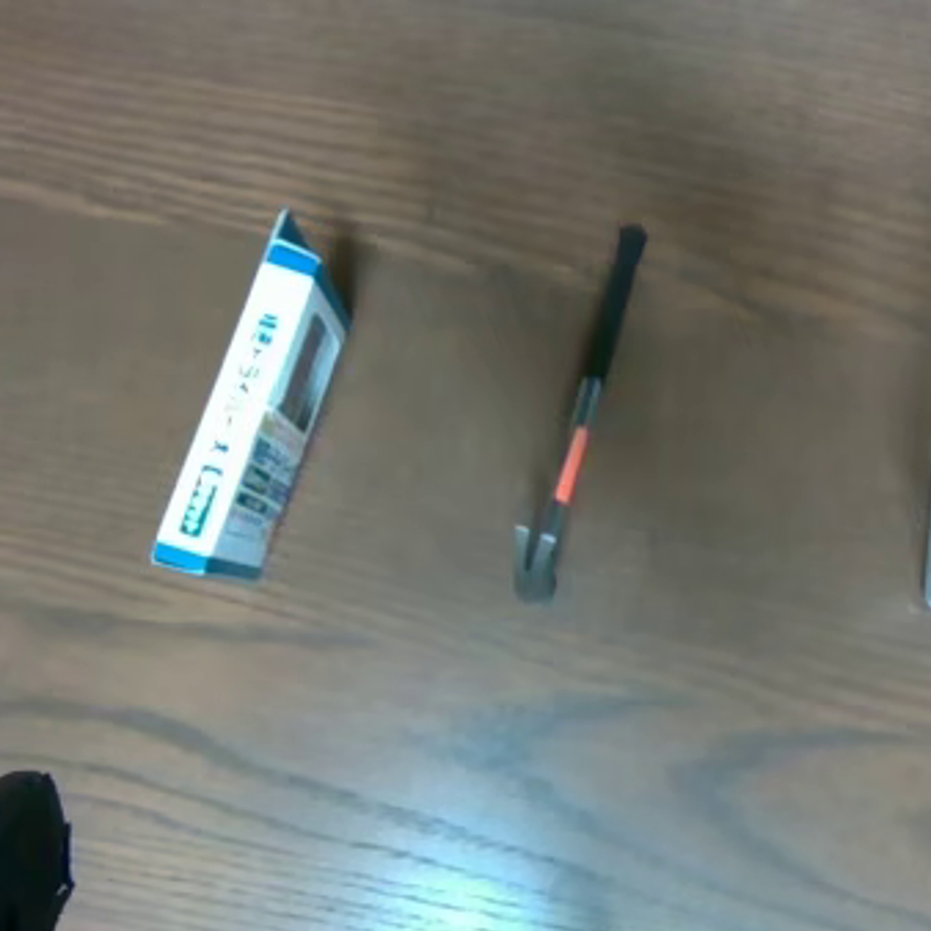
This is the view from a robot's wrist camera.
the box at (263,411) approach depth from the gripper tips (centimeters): 25.3
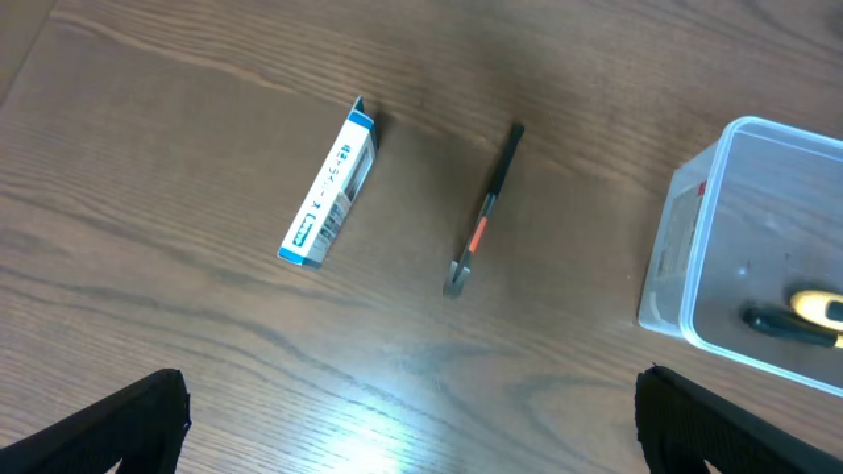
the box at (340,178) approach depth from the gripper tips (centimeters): 26.1
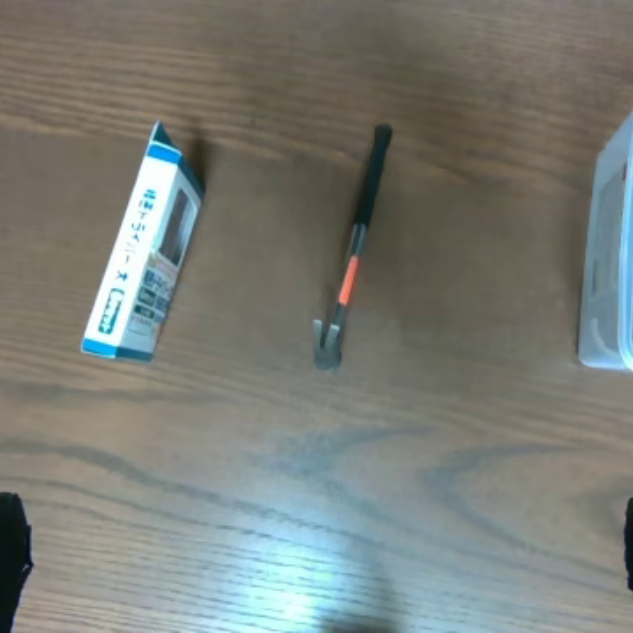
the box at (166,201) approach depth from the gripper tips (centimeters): 27.3
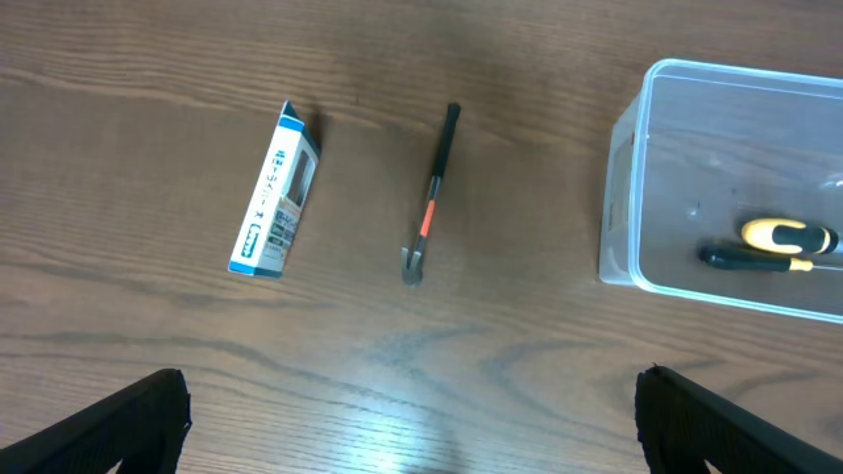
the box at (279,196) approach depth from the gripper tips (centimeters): 25.6
